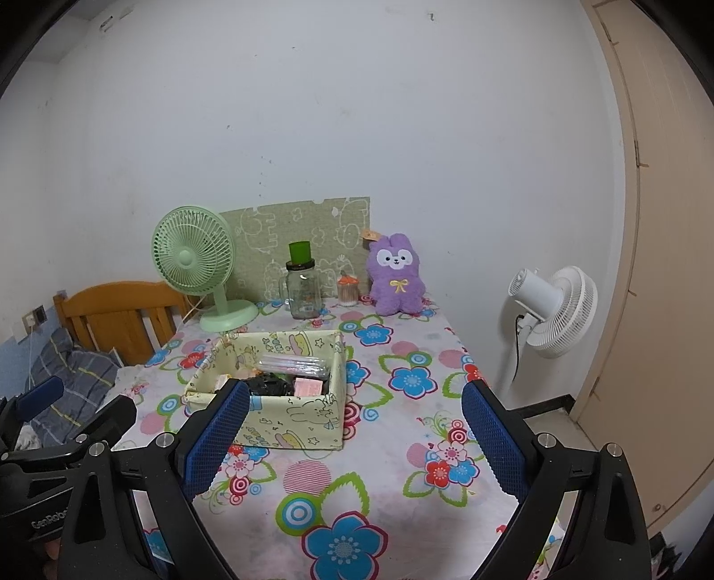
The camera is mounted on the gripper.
[INFO] the purple plush z distance from camera: 0.67 metres
[INFO] closest to lens, the green fan seen at (192, 244) or the white fan seen at (561, 304): The green fan
[INFO] Distance (the purple plush seen at (392, 260), the green fan seen at (192, 244)): 0.47 metres
[INFO] gripper opening for the purple plush: 0.12 metres
[INFO] est. distance the small container seen at (348, 291) to the white fan seen at (561, 304): 0.60 metres
